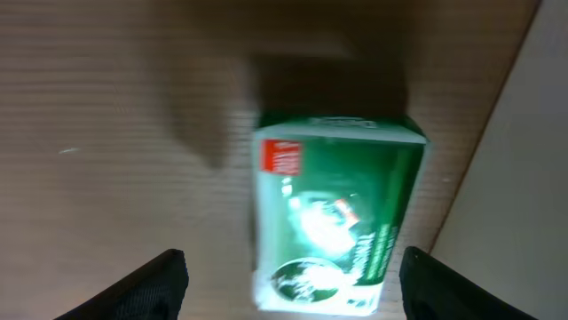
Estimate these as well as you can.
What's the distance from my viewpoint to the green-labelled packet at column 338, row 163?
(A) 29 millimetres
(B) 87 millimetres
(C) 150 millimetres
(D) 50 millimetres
B
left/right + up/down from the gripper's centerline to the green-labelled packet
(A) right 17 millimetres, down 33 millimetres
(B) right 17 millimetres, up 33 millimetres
B
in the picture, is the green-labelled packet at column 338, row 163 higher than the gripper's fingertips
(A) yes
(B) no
A
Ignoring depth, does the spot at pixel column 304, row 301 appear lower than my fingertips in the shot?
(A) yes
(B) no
A
